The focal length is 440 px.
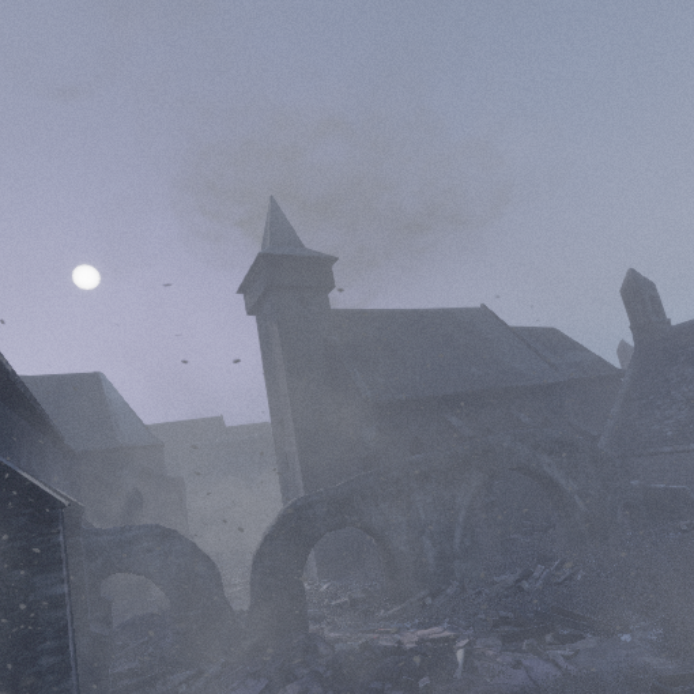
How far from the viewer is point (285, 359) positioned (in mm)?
20742

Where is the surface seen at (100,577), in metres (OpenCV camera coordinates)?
(-6.72, 6.28, 11.39)

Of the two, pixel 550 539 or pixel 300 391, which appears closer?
pixel 550 539

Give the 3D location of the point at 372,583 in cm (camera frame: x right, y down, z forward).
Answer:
(96, 922, 1649)

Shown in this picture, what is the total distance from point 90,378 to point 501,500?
23.0 meters

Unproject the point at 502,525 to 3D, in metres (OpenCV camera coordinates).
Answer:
(7.32, 8.49, 20.26)

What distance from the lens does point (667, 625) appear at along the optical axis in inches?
354

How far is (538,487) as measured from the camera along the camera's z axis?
2119cm

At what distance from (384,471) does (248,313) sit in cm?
1352

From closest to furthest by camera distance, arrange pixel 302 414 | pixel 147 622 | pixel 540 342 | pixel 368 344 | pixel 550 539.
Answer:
pixel 147 622 → pixel 550 539 → pixel 302 414 → pixel 368 344 → pixel 540 342

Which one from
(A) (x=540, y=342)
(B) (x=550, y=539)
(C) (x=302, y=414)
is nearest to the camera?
(B) (x=550, y=539)

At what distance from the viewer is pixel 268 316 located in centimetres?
2233

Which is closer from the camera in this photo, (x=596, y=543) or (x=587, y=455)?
(x=596, y=543)

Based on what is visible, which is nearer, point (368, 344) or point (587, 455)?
point (587, 455)

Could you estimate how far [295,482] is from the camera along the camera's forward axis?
19890 mm

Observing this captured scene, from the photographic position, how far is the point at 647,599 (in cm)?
1052

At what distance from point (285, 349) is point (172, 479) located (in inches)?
401

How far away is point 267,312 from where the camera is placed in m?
22.5

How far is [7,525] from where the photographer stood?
5.54 meters

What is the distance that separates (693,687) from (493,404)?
15.9m

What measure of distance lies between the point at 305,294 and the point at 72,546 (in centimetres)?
1550

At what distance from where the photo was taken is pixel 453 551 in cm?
1419

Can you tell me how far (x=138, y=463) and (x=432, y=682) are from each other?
18.8m
